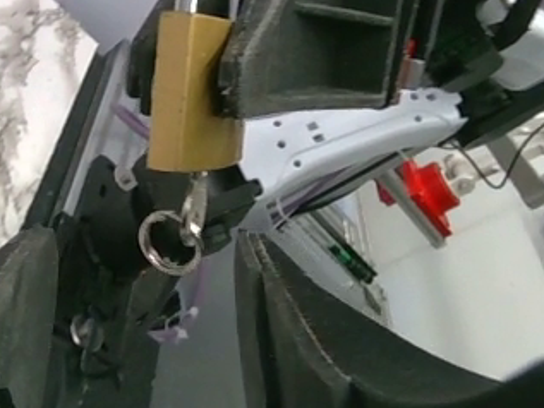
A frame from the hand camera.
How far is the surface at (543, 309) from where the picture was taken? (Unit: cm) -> ~263.1 cm
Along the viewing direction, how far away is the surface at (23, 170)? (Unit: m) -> ~0.524 m
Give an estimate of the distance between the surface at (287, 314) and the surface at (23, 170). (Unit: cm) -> ~47.5 cm
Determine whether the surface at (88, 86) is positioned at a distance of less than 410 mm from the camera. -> no
